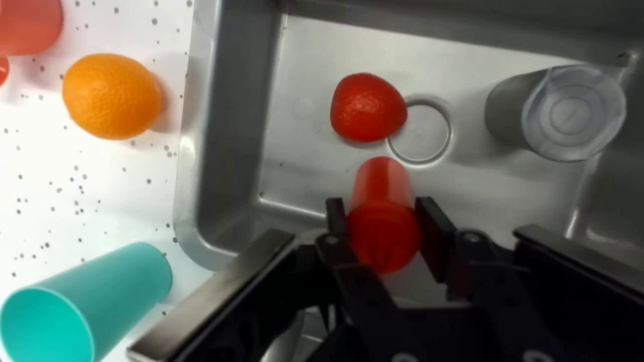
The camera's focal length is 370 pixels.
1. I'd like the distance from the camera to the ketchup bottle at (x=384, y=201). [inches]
The distance between the lens and the ketchup bottle at (x=384, y=201) is 6.0 inches.
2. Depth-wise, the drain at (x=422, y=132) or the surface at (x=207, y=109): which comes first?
Checking the drain at (x=422, y=132) against the surface at (x=207, y=109), the one with less depth is the surface at (x=207, y=109).
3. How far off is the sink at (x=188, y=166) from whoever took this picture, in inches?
The distance between the lens and the sink at (x=188, y=166) is 8.0 inches.
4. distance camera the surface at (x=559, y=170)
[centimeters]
In camera coordinates, the surface at (x=559, y=170) has a depth of 23.0 centimeters.
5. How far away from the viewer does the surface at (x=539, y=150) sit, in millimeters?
The depth of the surface at (x=539, y=150) is 175 millimeters.
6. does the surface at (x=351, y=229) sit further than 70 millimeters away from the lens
Yep.
